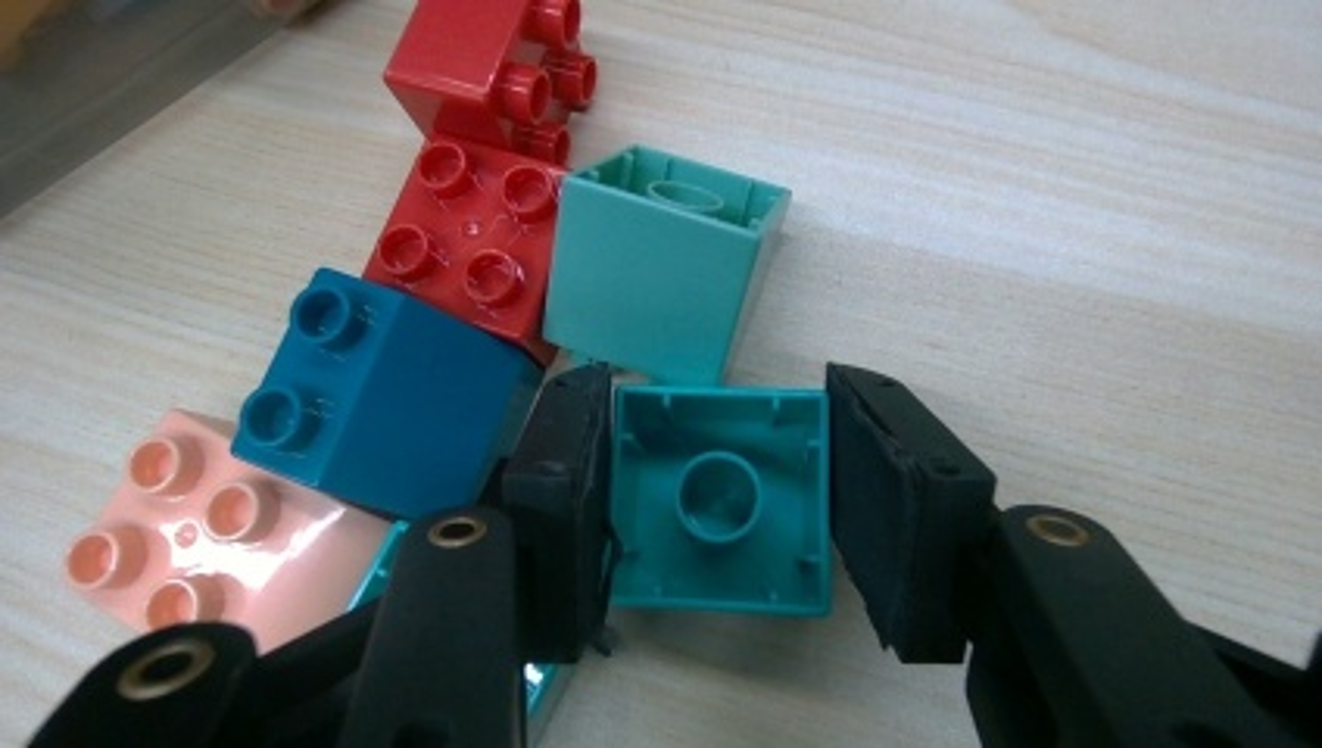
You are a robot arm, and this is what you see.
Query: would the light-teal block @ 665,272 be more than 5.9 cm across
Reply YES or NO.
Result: NO
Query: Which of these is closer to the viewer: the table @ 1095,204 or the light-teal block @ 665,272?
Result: the light-teal block
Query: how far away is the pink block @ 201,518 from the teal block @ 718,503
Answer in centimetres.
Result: It's about 8.0 cm.
